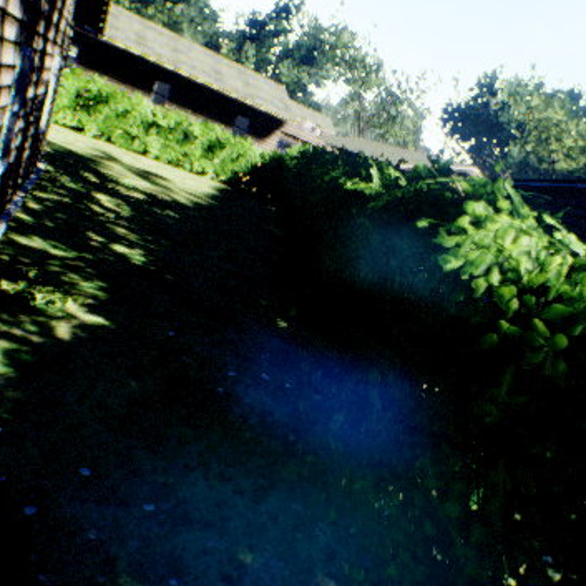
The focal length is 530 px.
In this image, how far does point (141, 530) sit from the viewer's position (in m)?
3.81

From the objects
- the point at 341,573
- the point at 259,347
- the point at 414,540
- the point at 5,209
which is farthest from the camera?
the point at 5,209

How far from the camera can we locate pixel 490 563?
6.29 feet

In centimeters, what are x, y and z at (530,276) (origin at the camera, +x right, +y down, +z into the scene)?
(96, -7, 203)

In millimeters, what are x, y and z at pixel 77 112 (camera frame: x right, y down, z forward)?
(-8777, -7480, 24412)

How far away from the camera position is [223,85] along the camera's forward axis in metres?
34.6

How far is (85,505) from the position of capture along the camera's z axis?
389 cm

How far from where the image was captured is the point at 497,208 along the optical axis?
3.30m

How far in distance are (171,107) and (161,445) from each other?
33.1 m

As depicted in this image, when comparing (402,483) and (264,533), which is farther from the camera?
(264,533)

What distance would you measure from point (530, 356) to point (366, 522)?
175 cm

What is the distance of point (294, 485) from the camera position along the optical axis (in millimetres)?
4842

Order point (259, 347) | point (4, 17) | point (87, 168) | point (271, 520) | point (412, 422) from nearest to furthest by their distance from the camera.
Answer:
1. point (412, 422)
2. point (271, 520)
3. point (4, 17)
4. point (259, 347)
5. point (87, 168)

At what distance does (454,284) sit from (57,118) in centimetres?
2439

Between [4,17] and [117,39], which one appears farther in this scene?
[117,39]

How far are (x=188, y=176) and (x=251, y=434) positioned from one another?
20.7 metres

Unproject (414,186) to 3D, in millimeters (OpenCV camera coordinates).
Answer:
(1137, -980, 4869)

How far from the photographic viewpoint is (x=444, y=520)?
7.83ft

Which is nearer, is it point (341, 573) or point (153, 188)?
point (341, 573)

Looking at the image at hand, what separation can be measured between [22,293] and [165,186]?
42.6ft

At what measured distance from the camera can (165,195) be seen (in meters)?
17.7

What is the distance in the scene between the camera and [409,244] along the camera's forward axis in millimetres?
3899

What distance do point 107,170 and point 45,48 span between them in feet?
30.3
